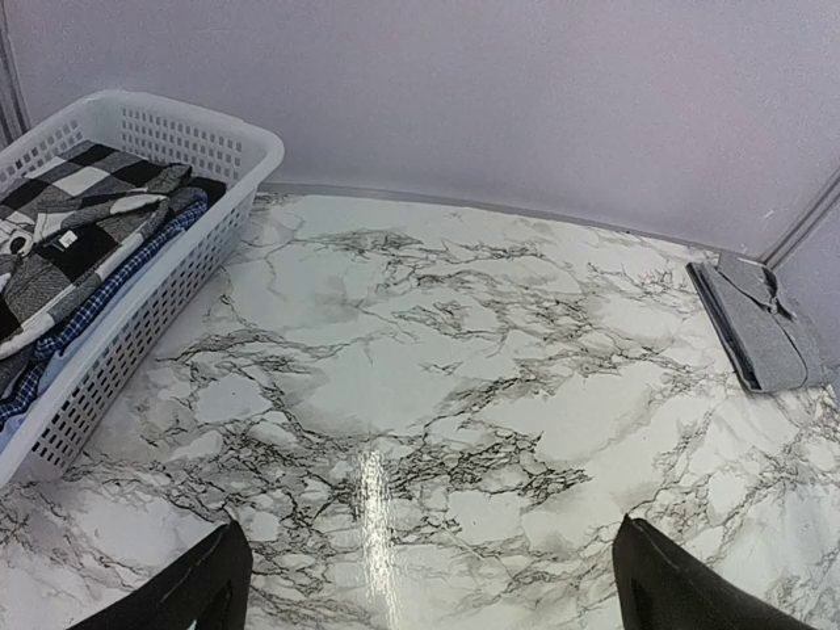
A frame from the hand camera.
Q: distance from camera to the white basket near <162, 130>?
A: About 0.344 metres.
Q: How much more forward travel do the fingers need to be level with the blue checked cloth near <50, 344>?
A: About 0.092 metres.
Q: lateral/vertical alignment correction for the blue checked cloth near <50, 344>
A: Left by 0.202 metres and up by 0.004 metres.
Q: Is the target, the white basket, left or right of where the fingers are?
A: Left.
